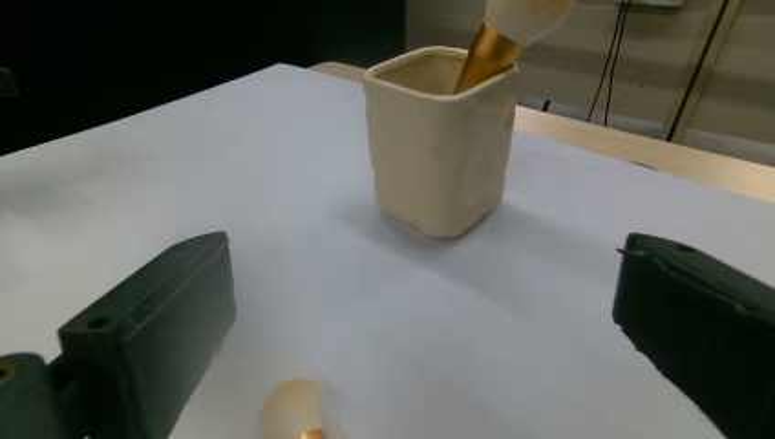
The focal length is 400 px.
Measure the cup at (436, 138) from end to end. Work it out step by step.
Real size ≈ 13.5 cm
Opposite edges: (430, 234), (443, 48)
Size in the image = √((443 - 430)² + (234 - 48)²) = 186 px
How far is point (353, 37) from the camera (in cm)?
121.9
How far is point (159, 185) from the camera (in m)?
0.378
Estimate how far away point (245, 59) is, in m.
1.047
